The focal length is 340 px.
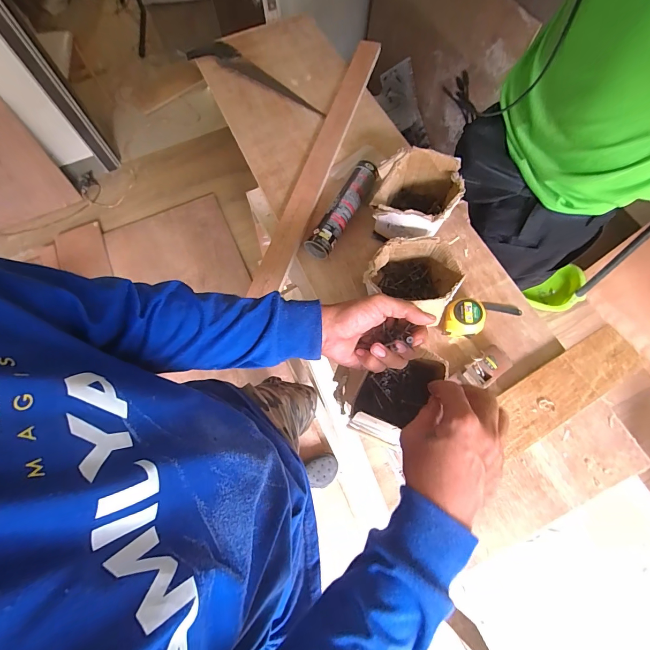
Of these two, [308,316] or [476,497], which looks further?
[308,316]

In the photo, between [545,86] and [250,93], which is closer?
[545,86]

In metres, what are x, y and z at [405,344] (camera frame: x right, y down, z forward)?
(0.092, 0.022, 0.392)

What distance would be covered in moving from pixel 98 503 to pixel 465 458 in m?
0.266

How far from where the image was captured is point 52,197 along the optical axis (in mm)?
1771

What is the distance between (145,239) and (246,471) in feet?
5.779

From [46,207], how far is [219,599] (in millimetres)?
2191

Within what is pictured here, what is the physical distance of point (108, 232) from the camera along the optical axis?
1811mm

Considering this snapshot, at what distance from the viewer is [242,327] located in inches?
15.01

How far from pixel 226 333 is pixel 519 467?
0.451 metres

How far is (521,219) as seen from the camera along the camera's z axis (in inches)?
26.66

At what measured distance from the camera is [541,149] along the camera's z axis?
24.16 inches

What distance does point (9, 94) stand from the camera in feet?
4.862

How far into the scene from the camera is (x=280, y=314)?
393 mm

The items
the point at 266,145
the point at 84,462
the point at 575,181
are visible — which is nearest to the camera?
the point at 84,462

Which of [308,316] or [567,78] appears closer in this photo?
[308,316]

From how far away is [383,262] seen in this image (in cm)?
55.7

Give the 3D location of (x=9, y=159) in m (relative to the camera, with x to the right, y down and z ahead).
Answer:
(-1.461, -0.766, 1.590)

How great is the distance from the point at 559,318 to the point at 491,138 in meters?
1.214

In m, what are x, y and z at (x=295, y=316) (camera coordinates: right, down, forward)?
(-0.034, -0.010, 0.396)

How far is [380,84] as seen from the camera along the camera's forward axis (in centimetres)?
174.2

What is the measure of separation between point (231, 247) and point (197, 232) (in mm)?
181

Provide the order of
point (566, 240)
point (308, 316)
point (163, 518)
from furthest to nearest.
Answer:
point (566, 240) → point (308, 316) → point (163, 518)
